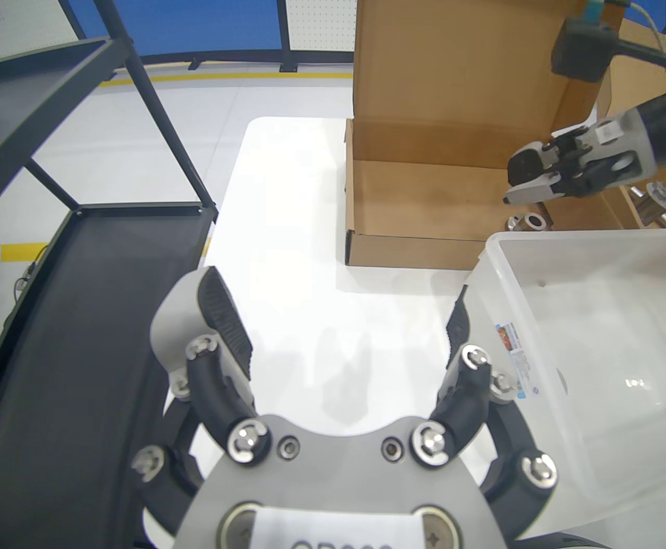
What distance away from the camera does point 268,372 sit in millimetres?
246

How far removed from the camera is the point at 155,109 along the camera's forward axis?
400 mm

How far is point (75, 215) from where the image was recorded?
0.616m

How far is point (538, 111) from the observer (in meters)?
0.332

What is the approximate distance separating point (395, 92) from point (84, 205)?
2.639ft

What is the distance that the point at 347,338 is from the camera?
0.263 meters

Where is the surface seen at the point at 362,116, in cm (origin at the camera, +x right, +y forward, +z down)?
(4.9, 34.0, -22.4)

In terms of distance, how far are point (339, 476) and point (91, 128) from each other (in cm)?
246.9

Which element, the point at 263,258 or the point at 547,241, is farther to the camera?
the point at 263,258

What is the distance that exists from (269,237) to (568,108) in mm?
455

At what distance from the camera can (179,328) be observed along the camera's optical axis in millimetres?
88

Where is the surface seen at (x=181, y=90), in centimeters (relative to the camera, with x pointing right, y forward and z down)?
(-108.9, 176.1, -138.7)

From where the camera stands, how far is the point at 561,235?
217mm

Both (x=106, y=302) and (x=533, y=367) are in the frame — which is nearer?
(x=533, y=367)

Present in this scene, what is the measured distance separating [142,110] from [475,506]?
2.428 meters

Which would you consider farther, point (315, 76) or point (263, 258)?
point (315, 76)

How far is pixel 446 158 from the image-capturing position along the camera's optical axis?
389 mm
